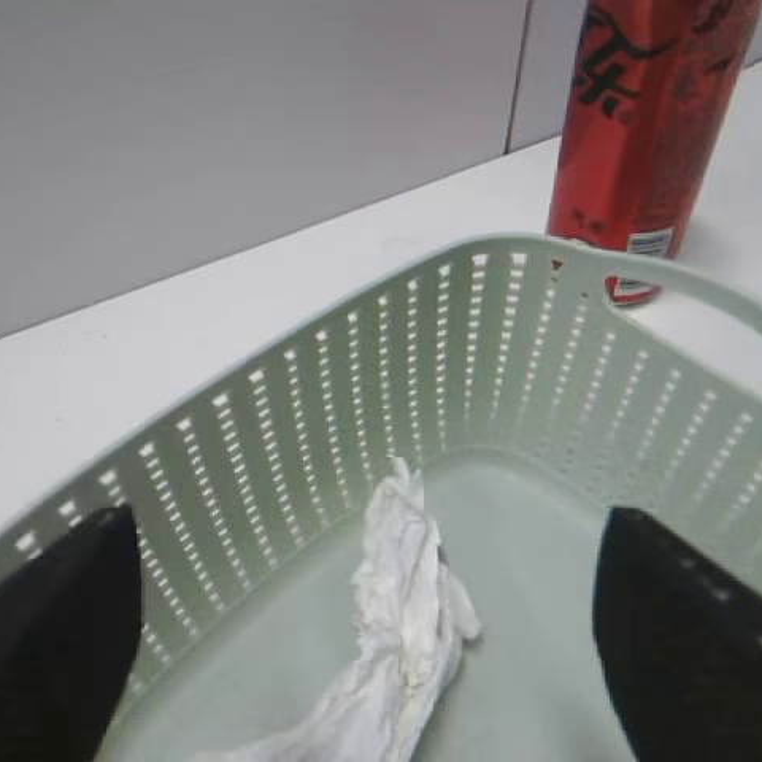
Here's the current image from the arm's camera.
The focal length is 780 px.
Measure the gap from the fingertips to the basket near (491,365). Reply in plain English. The straight-line distance between the gripper tips and the basket near (491,365) is 16.9 centimetres.
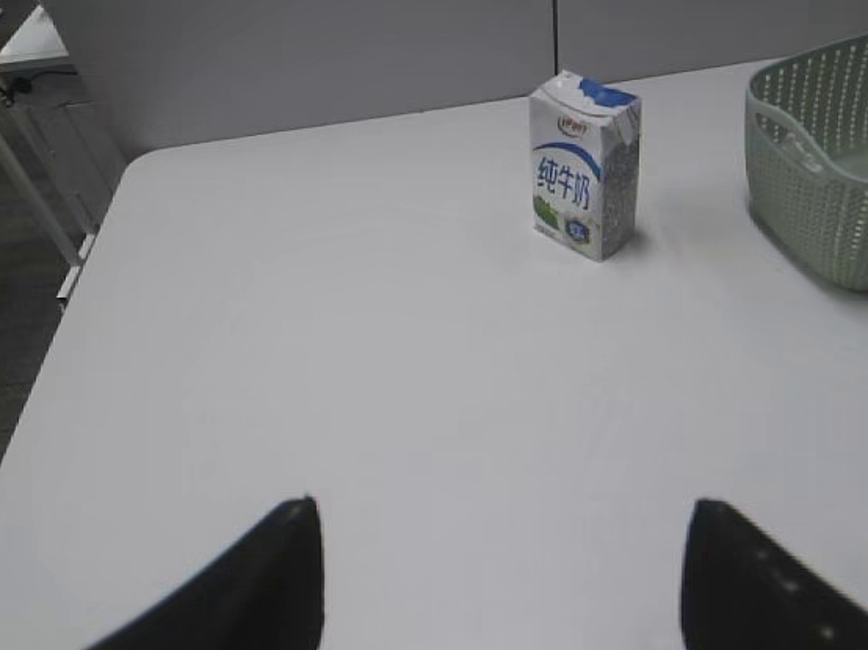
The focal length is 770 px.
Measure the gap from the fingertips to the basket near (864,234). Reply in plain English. The straight-line distance between the gripper tips and the basket near (864,234) is 36.8 centimetres.
